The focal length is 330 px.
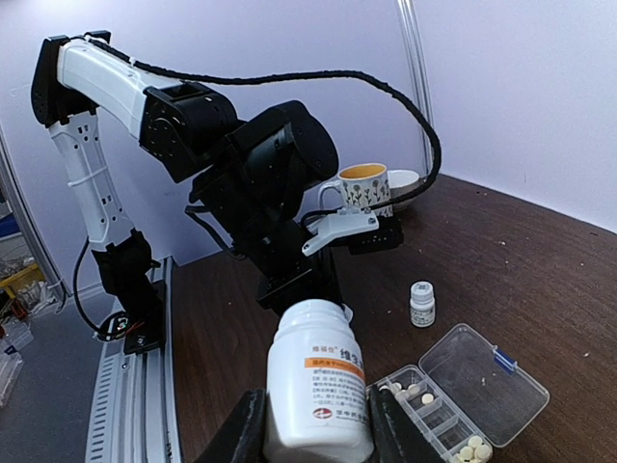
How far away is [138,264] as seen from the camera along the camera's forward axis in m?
0.445

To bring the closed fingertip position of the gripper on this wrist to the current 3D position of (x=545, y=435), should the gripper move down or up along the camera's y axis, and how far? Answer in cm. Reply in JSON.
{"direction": "down", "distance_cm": 12.6}

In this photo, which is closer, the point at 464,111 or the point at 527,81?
the point at 527,81

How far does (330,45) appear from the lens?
68.2cm

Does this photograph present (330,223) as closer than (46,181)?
Yes

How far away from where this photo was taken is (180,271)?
0.630 meters

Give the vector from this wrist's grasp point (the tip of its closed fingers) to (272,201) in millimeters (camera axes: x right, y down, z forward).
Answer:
(-34, -76, 164)

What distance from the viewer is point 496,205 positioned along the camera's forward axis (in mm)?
591

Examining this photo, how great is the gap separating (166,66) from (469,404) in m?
0.738

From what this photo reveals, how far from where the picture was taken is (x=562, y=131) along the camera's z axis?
1.550 ft

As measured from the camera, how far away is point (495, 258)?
0.442 meters

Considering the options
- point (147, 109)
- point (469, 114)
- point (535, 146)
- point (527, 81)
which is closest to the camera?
point (147, 109)

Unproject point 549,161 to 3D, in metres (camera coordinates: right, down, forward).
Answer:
(0.469, -0.134, 0.524)

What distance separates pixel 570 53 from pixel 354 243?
53.5 centimetres

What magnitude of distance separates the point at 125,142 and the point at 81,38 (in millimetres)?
338

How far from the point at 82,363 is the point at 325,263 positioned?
1.409 feet

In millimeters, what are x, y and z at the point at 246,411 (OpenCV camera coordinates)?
(-18, 48, 76)

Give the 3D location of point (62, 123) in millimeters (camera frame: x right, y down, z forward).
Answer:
(-323, -135, 321)

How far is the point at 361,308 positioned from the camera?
0.423 metres

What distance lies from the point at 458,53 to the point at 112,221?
0.780m

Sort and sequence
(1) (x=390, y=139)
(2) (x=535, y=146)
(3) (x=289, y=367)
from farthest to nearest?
(1) (x=390, y=139)
(2) (x=535, y=146)
(3) (x=289, y=367)

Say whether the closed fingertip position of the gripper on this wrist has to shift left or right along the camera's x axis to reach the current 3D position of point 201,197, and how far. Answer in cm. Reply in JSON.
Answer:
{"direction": "left", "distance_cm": 9.7}

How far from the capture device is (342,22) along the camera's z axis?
67.3 cm

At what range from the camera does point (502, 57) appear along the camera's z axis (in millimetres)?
536

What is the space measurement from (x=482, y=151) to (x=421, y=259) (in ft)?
1.263

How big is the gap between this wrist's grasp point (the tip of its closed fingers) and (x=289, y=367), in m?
0.017
